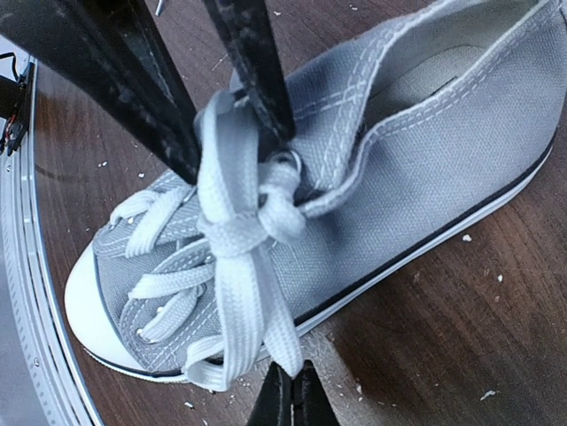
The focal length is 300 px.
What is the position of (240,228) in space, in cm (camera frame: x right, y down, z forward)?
(-1.0, 0.4, 6.3)

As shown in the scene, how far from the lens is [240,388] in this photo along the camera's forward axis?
5.06 inches

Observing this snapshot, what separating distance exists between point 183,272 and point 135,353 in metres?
0.05

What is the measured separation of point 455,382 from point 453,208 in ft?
0.24

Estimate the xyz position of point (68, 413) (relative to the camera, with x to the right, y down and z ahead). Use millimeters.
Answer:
(-207, 191, 185)

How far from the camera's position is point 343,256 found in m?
0.09

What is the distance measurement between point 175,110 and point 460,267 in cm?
11.0

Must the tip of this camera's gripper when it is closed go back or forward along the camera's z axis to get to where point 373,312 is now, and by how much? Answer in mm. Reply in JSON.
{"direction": "forward", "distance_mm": 21}

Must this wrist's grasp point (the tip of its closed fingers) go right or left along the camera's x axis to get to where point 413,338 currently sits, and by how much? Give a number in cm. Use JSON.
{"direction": "right", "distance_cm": 4.8}

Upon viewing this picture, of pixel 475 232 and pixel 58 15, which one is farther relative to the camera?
pixel 475 232

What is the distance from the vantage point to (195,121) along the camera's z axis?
0.07 m

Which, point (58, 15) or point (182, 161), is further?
point (182, 161)

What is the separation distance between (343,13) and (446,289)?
0.15m

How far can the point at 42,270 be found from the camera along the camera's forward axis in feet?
0.73

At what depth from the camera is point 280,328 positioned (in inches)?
2.89

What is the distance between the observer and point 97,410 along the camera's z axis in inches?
6.70

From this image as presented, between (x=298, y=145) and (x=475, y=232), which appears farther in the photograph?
(x=475, y=232)

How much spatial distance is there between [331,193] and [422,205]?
3.3cm

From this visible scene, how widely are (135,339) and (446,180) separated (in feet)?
0.42

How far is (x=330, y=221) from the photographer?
0.09 m

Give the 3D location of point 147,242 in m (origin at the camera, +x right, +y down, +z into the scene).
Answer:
(-0.045, 0.010, 0.088)

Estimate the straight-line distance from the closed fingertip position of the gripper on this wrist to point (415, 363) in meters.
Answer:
0.05

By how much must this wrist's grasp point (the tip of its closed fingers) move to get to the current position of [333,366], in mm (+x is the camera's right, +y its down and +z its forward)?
(18, 12, 22)

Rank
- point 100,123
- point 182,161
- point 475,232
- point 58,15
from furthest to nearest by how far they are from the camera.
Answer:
1. point 100,123
2. point 475,232
3. point 182,161
4. point 58,15

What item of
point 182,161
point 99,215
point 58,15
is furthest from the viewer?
point 99,215

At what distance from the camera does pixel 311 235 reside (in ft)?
0.29

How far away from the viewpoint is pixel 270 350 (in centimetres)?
7.7
